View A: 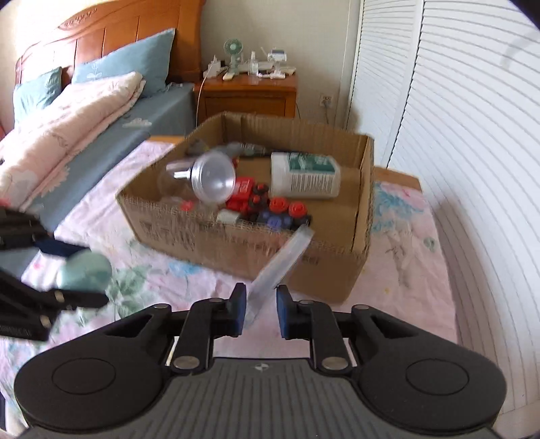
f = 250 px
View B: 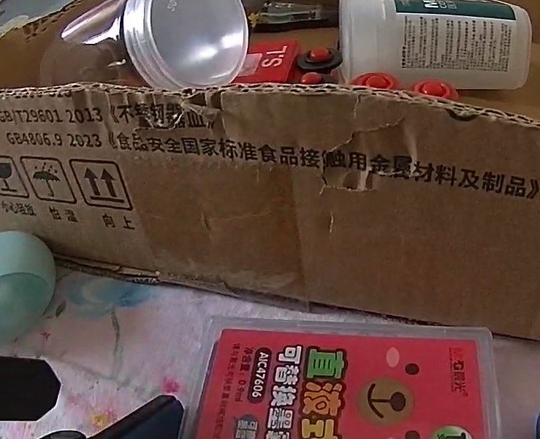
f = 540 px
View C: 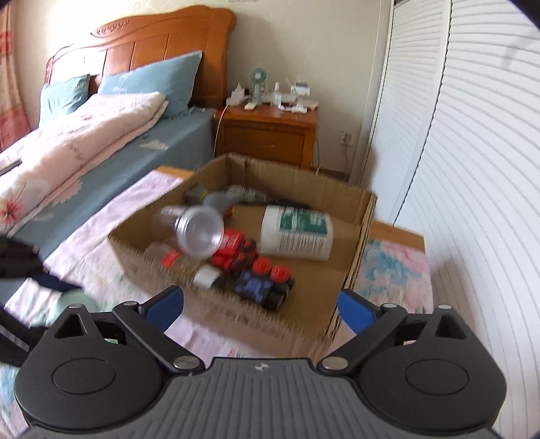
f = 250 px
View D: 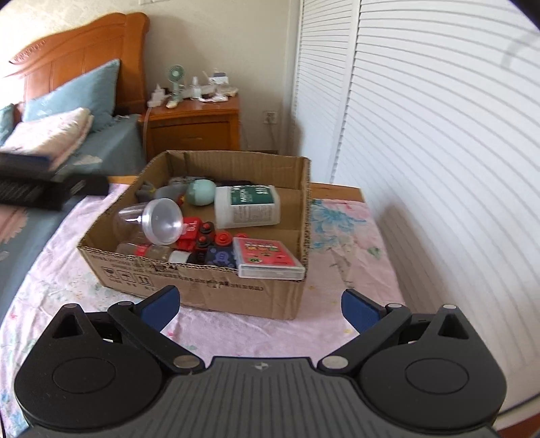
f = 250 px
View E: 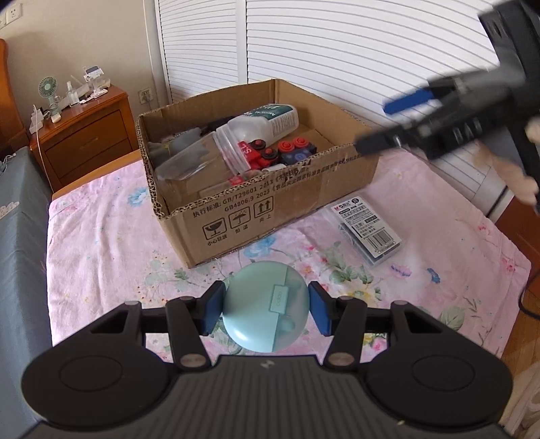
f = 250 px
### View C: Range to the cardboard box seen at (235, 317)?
About 7.8 inches

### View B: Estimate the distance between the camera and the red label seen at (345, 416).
About 5.4 inches

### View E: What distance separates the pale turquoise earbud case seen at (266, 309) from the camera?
About 5.1 inches

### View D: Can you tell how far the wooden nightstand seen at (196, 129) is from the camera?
About 42.2 inches

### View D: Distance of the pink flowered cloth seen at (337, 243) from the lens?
About 13.8 inches

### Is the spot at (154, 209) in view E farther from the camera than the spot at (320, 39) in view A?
No

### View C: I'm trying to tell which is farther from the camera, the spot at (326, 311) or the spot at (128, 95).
The spot at (128, 95)

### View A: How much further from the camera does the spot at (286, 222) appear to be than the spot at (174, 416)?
About 8.4 inches

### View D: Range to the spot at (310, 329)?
About 10.0 inches

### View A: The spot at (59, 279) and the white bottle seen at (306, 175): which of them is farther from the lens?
The white bottle seen at (306, 175)

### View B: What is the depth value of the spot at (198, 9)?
About 7.7 inches

